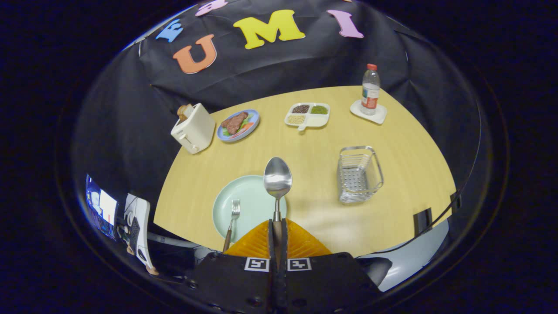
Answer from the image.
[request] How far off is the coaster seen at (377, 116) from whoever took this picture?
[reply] 40cm.
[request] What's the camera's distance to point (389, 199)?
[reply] 25cm.
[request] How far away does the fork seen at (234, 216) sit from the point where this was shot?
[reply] 31cm.
